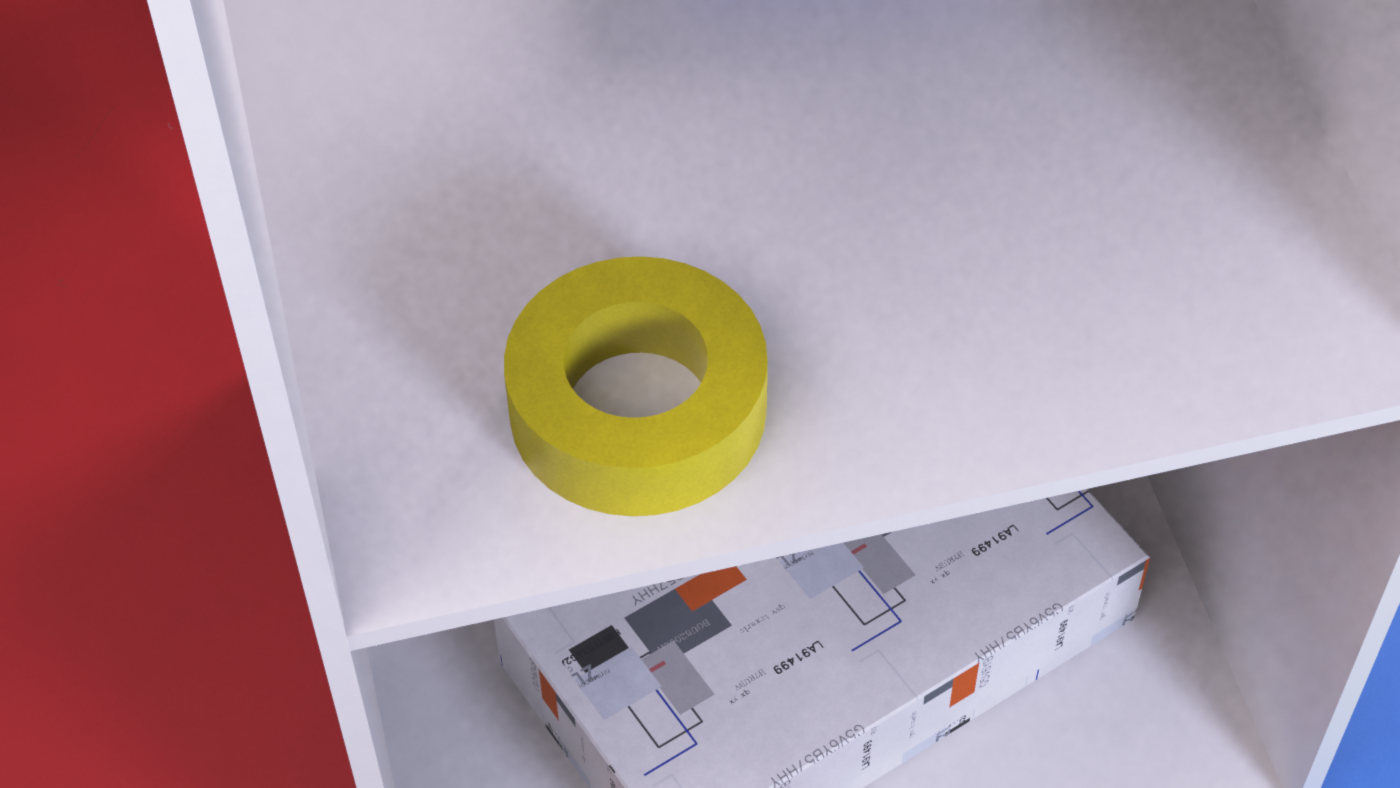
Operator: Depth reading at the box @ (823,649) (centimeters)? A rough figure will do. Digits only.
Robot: 72
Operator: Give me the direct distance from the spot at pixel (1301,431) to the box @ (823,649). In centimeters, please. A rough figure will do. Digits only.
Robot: 20
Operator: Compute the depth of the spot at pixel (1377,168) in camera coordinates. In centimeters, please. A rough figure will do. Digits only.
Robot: 58
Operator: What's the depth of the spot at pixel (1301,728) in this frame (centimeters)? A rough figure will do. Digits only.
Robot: 71
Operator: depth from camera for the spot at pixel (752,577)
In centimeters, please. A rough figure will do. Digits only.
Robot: 74
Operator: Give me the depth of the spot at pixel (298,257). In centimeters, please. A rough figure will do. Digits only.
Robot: 59
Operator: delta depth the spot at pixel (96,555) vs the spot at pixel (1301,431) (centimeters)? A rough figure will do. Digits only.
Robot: 24
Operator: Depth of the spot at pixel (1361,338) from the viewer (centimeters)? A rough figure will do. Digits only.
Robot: 57
